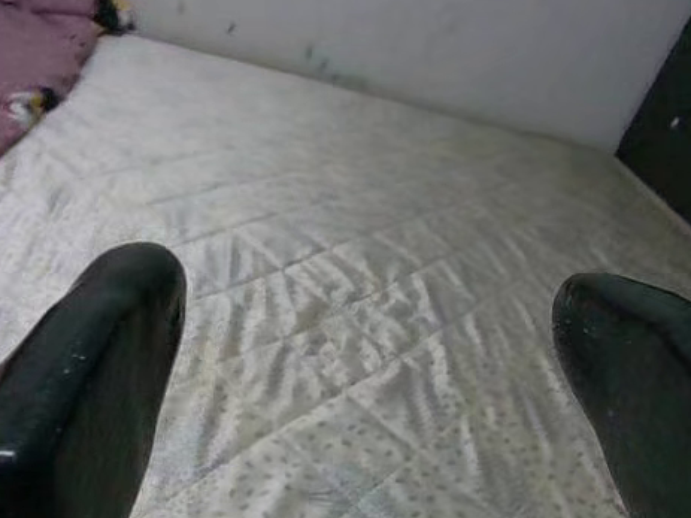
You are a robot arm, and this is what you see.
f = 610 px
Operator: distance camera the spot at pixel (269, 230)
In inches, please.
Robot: The camera is 32.3 in from the spot at pixel (269, 230).
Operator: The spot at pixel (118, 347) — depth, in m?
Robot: The camera is 0.073 m from the spot at pixel (118, 347).
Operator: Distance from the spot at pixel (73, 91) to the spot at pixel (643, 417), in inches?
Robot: ~42.7 in
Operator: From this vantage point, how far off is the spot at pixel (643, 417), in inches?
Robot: It's 3.1 in away.
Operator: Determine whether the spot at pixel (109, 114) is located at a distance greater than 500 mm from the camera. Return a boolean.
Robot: True
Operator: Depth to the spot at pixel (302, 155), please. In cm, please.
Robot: Depth: 104.0 cm.
